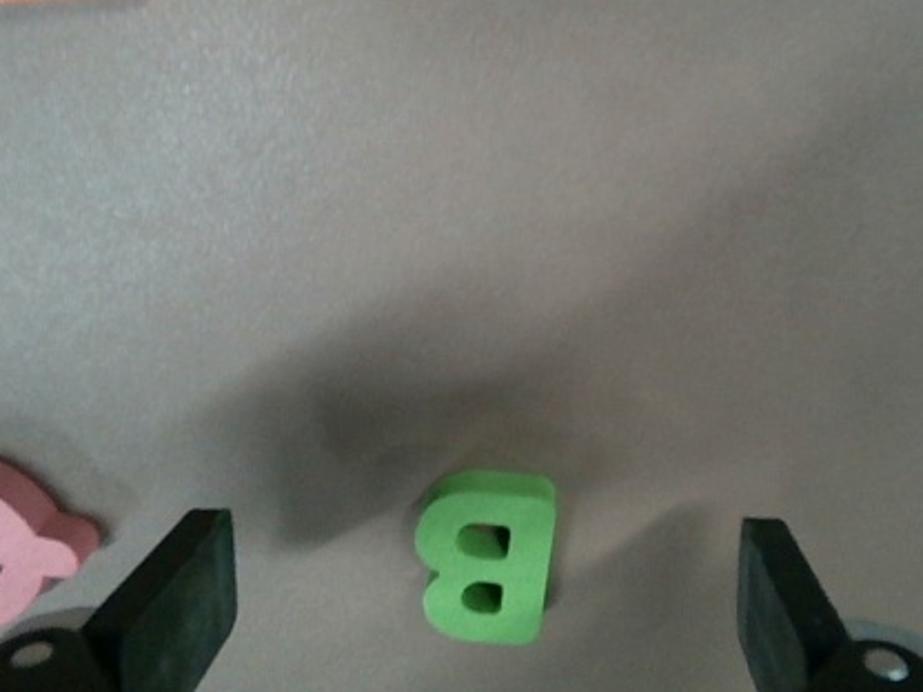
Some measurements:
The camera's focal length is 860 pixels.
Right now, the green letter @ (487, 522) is 0.6 inches from the gripper tips.
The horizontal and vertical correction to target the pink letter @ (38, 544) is 3.2 inches left and 0.3 inches up.
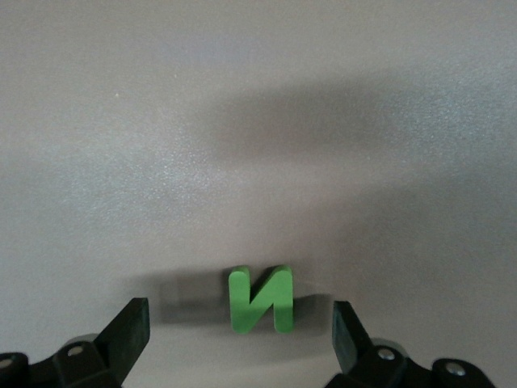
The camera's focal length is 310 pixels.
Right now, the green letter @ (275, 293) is 1.2 inches from the gripper tips.
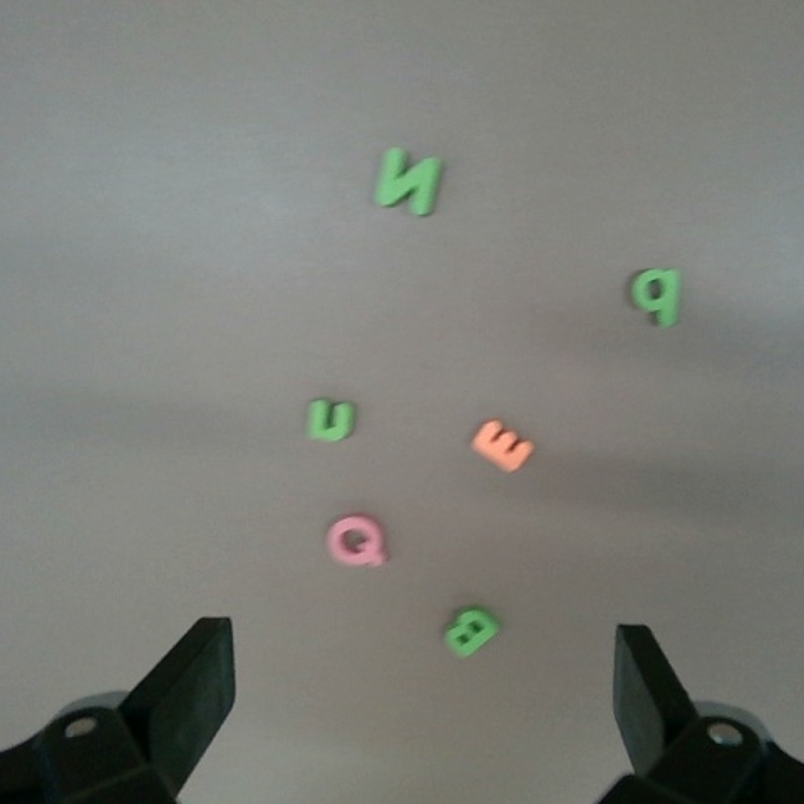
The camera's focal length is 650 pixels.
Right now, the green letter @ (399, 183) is 10.8 inches from the gripper tips.
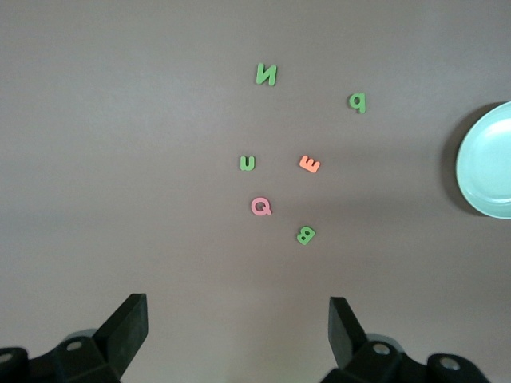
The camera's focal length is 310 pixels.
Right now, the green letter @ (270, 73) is 16.6 inches from the gripper tips.
